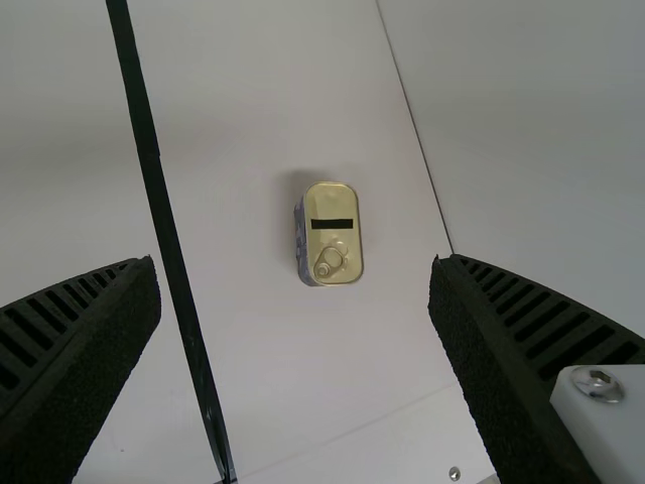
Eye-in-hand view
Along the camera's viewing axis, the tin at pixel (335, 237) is 382 mm out.
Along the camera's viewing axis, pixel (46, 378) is 68 mm out.
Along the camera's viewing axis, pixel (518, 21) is 344 mm out.
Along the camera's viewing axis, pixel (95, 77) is 377 mm out.
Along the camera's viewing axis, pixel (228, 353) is 371 mm out.
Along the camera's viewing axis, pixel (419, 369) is 434 mm out.
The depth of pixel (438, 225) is 478 mm.
